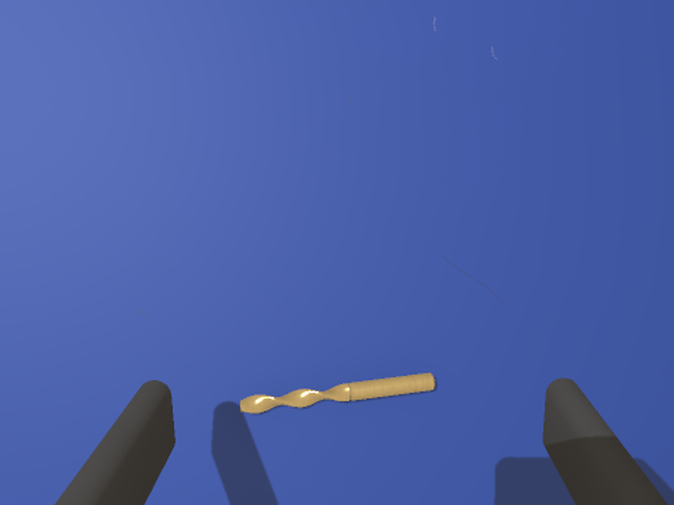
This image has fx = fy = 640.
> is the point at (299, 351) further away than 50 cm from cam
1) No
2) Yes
1)
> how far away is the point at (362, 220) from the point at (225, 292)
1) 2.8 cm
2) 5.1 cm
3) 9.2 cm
2)
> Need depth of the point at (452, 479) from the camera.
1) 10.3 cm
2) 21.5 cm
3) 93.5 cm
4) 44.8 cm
2)
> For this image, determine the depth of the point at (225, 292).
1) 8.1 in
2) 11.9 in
1)
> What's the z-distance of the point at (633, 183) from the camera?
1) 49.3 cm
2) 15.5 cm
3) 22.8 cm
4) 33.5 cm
3)
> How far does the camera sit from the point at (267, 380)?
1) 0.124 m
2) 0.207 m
2)
